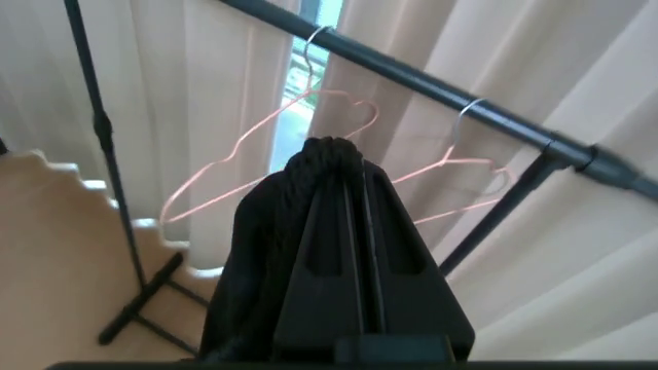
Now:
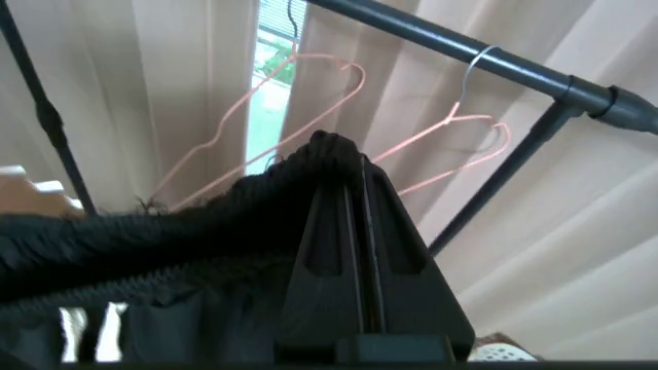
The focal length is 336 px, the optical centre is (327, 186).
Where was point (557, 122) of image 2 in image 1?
[543, 173]
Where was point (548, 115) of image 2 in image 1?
[535, 166]
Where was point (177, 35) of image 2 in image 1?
[219, 64]
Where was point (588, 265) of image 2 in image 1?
[600, 324]
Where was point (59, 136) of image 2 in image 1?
[108, 142]
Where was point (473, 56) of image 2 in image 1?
[463, 105]
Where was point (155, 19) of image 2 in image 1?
[202, 49]
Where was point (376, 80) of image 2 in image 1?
[391, 118]
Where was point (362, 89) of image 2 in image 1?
[376, 123]
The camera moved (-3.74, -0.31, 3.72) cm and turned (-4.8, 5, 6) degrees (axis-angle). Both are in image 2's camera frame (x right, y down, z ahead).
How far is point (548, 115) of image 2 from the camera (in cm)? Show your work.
Match in image 1: (535, 166)
Lens distortion: small
With the camera's turn undone = (535, 166) rotated by (4.8, -5, -6) degrees = (494, 120)
Disparity in x = 494 - 548 = -54 px
Pixels from centre = 494 - 327 = 167 px
Depth = (focal length * move right - pixels from centre * move ahead) / disparity = (336 * (-3.74) - 167 * 3.72) / (-54) = (-1256.64 - 621.24) / (-54) = -1877.88 / (-54) = 34.8 cm
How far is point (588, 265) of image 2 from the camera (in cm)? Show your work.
Match in image 1: (600, 324)
Lens distortion: small
With the camera's turn undone = (600, 324) rotated by (4.8, -5, -6) degrees = (558, 260)
Disparity in x = 558 - 588 = -30 px
Pixels from centre = 558 - 327 = 231 px
Depth = (focal length * move right - pixels from centre * move ahead) / disparity = (336 * (-3.74) - 231 * 3.72) / (-30) = (-1256.64 - 859.32) / (-30) = -2115.96 / (-30) = 70.5 cm
